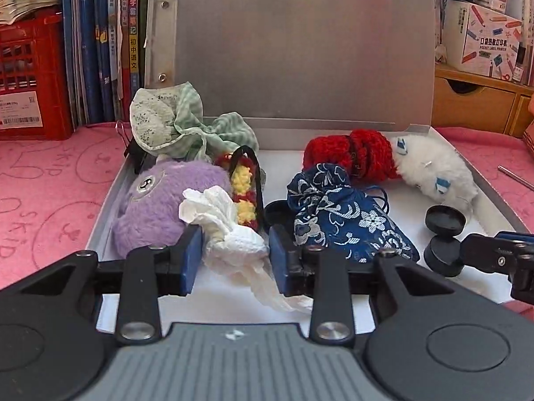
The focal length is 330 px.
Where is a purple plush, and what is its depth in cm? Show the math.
Location: (157, 204)
Endpoints: (113, 251), (207, 162)
Span in pixels = sqrt((207 - 113)^2 + (251 - 162)^2) = 129 px
Real span ≈ 7.8 cm
Depth = focal length * real span / span in pixels = 330 * 7.8 / 129 = 20.0 cm
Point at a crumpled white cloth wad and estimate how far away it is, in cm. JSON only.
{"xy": [223, 226], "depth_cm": 14.7}
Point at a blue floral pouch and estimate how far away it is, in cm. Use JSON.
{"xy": [338, 218], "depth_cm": 18.5}
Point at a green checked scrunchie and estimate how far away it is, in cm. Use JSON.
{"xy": [183, 124], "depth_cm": 25.0}
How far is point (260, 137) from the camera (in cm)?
31.0
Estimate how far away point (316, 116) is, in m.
0.33
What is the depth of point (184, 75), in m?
0.31
